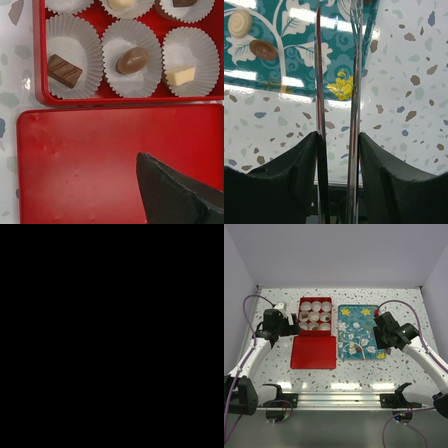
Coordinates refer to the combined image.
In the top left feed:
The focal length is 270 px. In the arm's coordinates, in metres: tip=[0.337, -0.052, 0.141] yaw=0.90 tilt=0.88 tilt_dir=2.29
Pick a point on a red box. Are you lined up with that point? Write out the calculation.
Red box: at (36, 30)
Going straight down, the gripper lands at: (37, 140)
Offset right in the image ≈ -0.005 m
Offset up in the image ≈ 0.102 m
Image right, in the arm's axes = (cos(yaw), sin(yaw)) = (cos(0.90), sin(0.90)) = (0.622, 0.783)
Image up, in the arm's axes = (-sin(yaw), cos(yaw)) = (-0.783, 0.622)
Move = offset right × image right + offset up × image up = -0.005 × (0.622, 0.783) + 0.102 × (-0.783, 0.622) = (-0.083, 0.060) m
Goal = tip + move = (0.337, -0.052) + (-0.083, 0.060) = (0.254, 0.008) m
Distance to move = √((-0.083)² + 0.060²) = 0.102 m
Lined up (within 0.02 m)? 0.102 ≥ 0.02, so no
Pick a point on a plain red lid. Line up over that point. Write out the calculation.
Plain red lid: at (123, 180)
Going straight down, the gripper lands at: (37, 140)
Offset right in the image ≈ 0.096 m
Offset up in the image ≈ -0.045 m
Image right, in the arm's axes = (cos(yaw), sin(yaw)) = (cos(0.90), sin(0.90)) = (0.622, 0.783)
Image up, in the arm's axes = (-sin(yaw), cos(yaw)) = (-0.783, 0.622)
Move = offset right × image right + offset up × image up = 0.096 × (0.622, 0.783) + (-0.045) × (-0.783, 0.622) = (0.095, 0.047) m
Goal = tip + move = (0.337, -0.052) + (0.095, 0.047) = (0.432, -0.005) m
Distance to move = √(0.095² + 0.047²) = 0.106 m
Lined up before moving (within 0.02 m)? 0.106 ≥ 0.02, so no
